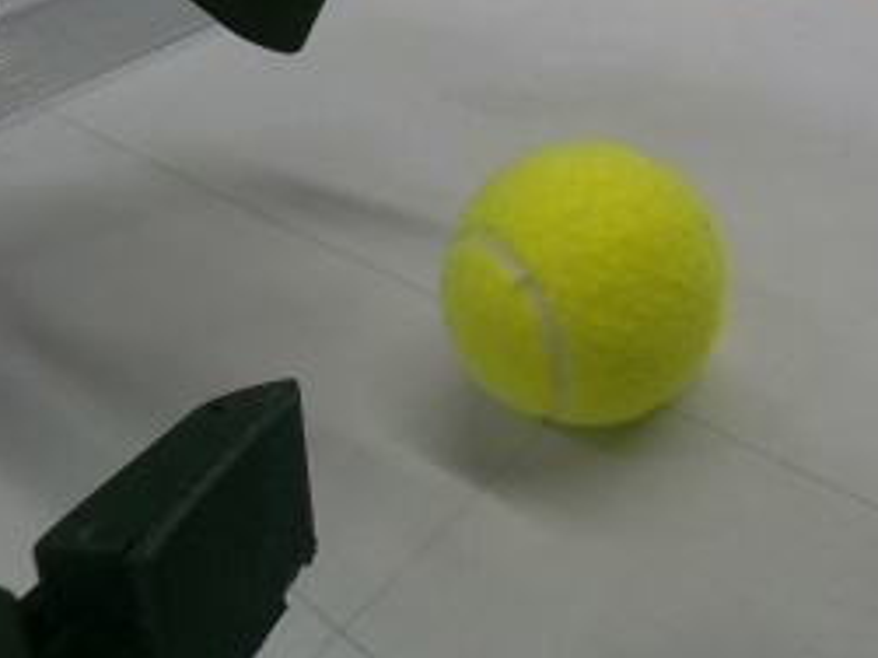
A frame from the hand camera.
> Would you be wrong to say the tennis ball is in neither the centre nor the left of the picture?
No.
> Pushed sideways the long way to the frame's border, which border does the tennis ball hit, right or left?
Left.
